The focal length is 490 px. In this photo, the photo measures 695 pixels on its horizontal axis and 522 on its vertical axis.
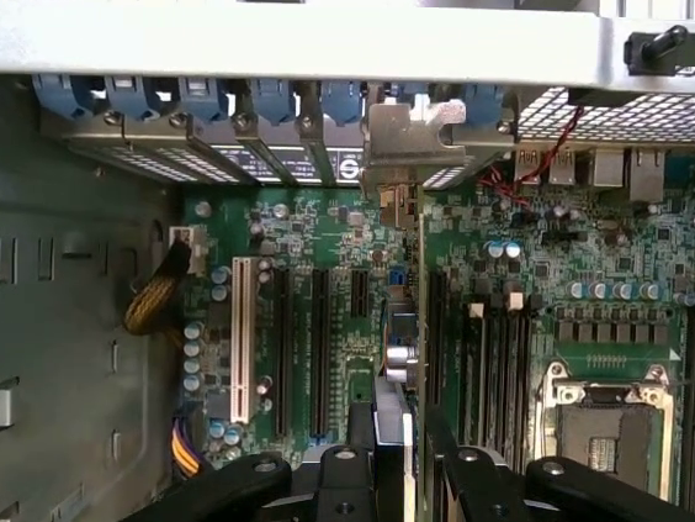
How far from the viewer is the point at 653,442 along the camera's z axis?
0.850 feet

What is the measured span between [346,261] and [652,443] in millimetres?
196

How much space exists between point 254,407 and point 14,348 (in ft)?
0.438

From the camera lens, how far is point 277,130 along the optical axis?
158 millimetres

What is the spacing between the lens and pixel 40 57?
11.0 centimetres

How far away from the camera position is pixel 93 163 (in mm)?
186

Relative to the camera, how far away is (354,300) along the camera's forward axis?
253mm

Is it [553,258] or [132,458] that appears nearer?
[132,458]

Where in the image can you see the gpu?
(417,289)

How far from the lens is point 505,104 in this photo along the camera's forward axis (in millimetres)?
148

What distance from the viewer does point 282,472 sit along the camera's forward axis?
99mm

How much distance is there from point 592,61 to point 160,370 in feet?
0.753

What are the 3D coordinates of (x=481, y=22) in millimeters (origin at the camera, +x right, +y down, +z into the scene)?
(30, -53, 108)

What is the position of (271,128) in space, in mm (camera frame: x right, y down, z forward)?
(-24, -42, 158)

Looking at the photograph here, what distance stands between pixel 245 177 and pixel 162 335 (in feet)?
0.303

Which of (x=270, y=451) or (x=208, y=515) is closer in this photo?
(x=208, y=515)

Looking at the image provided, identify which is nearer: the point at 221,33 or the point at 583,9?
the point at 221,33

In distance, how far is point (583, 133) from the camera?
0.213 meters
